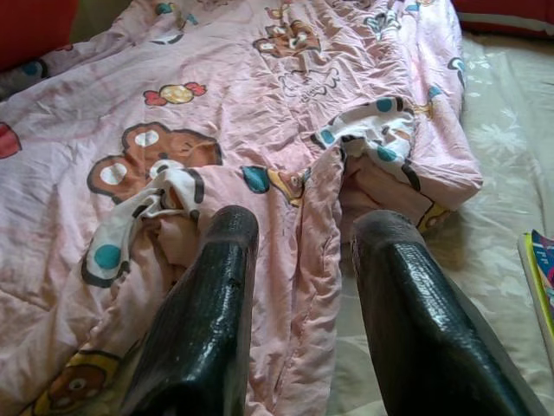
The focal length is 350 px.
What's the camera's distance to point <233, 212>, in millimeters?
99

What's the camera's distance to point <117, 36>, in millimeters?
804

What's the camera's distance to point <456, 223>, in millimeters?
514

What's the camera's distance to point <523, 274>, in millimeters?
453

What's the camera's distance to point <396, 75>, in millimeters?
743

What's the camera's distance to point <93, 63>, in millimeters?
671

